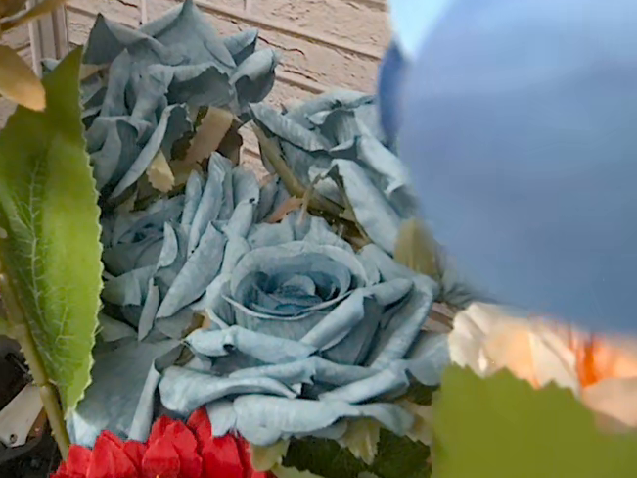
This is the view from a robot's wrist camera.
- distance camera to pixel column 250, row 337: 161 mm
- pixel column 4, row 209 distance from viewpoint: 157 mm
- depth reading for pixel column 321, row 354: 166 mm
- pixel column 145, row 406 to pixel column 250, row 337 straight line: 35 mm
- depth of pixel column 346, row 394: 154 mm
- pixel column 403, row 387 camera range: 156 mm
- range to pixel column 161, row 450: 168 mm
